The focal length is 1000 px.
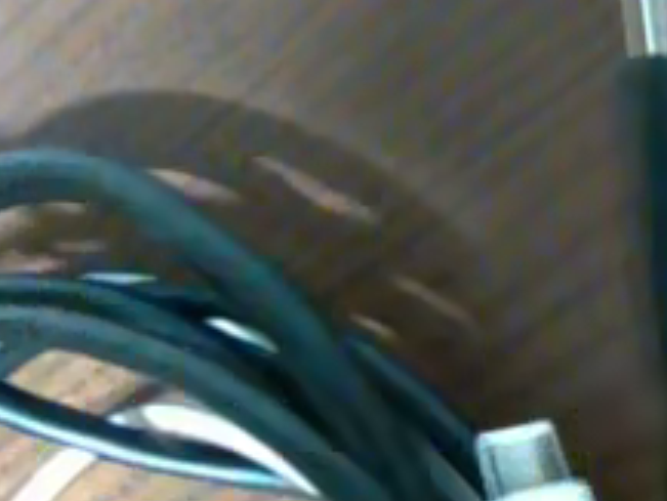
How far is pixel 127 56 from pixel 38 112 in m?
0.018

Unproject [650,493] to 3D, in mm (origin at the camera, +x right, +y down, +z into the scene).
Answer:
(33, 25, 98)

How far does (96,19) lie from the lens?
14.3 centimetres

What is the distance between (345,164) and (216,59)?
0.076 ft

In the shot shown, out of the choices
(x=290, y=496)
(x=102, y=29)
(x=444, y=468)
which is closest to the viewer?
(x=444, y=468)

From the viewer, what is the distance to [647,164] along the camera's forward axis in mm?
99

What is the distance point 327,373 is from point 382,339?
0.018 metres

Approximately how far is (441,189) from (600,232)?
0.020 metres

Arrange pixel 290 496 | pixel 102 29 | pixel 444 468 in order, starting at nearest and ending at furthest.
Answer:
pixel 444 468, pixel 290 496, pixel 102 29

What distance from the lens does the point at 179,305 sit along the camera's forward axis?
11.7 cm

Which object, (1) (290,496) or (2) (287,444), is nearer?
(2) (287,444)

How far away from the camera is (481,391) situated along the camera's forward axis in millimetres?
110

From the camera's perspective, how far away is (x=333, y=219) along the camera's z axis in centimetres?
12.1

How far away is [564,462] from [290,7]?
0.063m

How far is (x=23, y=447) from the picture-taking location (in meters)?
0.153

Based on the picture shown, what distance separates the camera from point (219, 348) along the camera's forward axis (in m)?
0.111

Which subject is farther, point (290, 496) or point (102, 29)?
point (102, 29)

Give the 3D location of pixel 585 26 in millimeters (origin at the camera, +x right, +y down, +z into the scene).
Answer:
(26, -24, 103)

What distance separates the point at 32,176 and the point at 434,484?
0.240ft

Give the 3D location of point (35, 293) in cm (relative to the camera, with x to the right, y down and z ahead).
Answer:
(-3.4, 0.5, 12.8)

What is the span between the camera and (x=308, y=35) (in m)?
0.123

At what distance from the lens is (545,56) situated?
0.105 m
